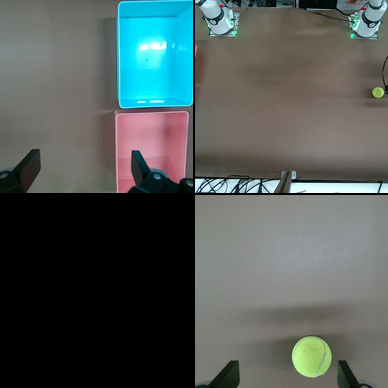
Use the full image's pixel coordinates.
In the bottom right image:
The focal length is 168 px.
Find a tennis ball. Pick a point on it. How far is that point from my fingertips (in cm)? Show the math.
Where the fingertips would meet: pixel (288, 363), depth ~ 16.4 cm
Tennis ball: pixel (311, 356), depth ~ 25.9 cm
Forward = object depth - fingertip depth = 25.9 - 16.4 = 9.5 cm
Right of the fingertips ~ 3.0 cm
Down from the fingertips ~ 2.5 cm
Straight-line distance = sqrt(forward**2 + right**2 + down**2) = sqrt(9.5**2 + 3.0**2 + 2.5**2) = 10.3 cm
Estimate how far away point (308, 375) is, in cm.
27.0
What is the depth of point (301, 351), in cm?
26.6
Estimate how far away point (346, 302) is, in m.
0.30
